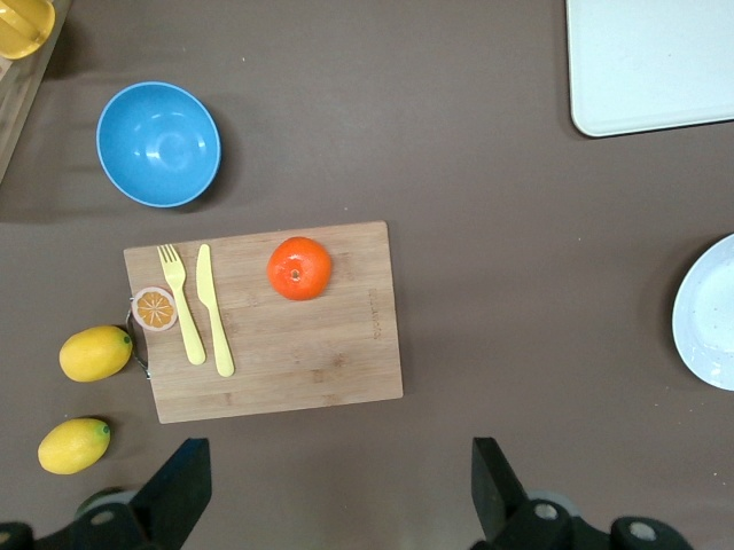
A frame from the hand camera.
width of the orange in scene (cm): 7.3
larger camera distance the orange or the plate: plate
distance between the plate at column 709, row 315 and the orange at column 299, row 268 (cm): 55.3
